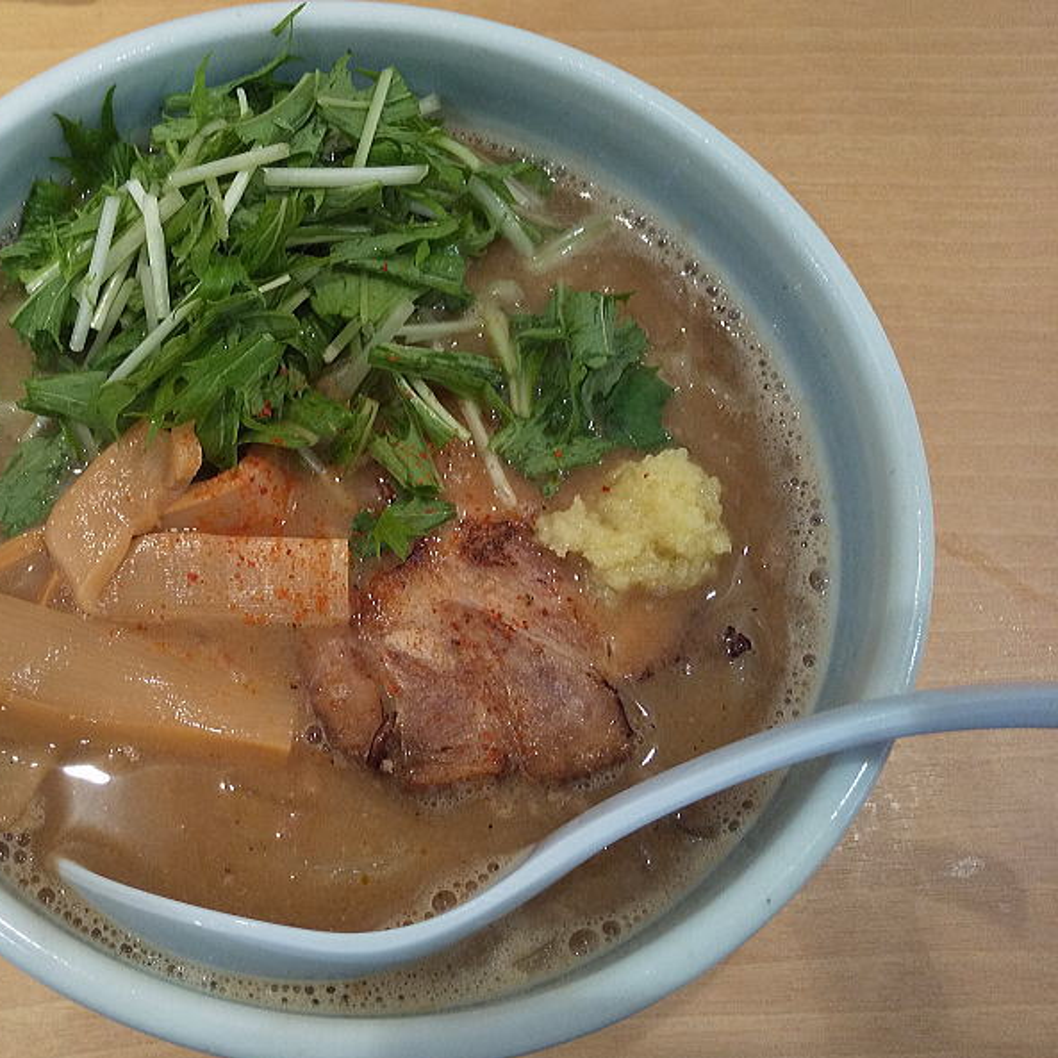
the seared pork width, estimated ... 2.1 inches.
the grated ginger est. width ... 1.3 inches.
